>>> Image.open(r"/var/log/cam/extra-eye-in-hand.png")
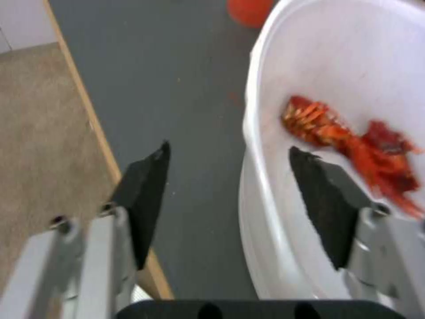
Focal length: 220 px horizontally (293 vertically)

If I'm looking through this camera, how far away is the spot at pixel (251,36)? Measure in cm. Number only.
26.6
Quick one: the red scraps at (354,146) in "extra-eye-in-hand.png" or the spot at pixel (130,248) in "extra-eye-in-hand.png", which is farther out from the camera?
red scraps at (354,146) in "extra-eye-in-hand.png"
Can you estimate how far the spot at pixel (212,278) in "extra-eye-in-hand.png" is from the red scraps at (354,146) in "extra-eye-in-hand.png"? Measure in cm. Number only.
15.8
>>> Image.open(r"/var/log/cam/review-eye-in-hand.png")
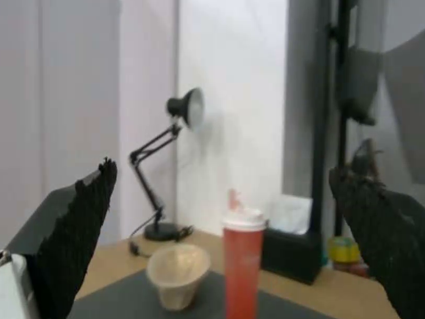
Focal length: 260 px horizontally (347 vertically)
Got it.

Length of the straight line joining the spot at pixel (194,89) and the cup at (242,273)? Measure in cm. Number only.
61.6
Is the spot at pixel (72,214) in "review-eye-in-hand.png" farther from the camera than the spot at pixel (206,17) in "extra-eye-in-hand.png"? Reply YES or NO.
NO
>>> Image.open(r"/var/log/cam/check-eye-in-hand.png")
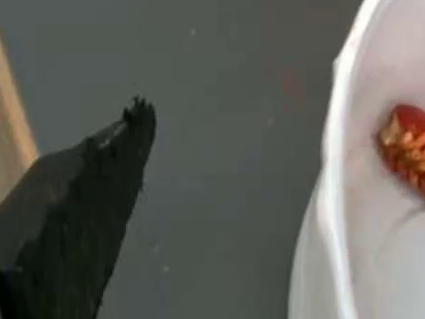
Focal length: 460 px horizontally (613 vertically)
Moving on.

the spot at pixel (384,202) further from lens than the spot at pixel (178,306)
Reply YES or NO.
YES
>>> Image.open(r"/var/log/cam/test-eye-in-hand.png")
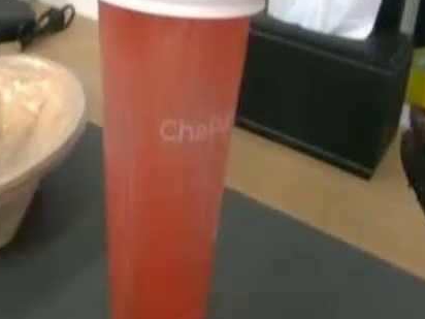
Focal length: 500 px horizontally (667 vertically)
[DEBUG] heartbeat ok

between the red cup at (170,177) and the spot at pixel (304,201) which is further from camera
spot at pixel (304,201)
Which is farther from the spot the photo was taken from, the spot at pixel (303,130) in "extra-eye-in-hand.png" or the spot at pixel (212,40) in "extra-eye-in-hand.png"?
spot at pixel (212,40) in "extra-eye-in-hand.png"
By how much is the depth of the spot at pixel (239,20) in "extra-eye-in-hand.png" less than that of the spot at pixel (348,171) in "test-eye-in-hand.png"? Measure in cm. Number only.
26.9
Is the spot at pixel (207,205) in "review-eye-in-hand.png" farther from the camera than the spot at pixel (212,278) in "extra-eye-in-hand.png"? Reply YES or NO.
YES
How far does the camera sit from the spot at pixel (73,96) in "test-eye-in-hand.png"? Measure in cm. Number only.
42.6
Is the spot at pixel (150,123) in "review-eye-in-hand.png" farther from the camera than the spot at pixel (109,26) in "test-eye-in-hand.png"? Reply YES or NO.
YES
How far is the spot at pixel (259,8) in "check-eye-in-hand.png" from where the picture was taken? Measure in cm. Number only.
25.3
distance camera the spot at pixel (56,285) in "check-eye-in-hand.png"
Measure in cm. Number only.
8.7
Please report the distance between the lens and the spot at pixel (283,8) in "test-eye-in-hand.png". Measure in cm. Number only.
59.8
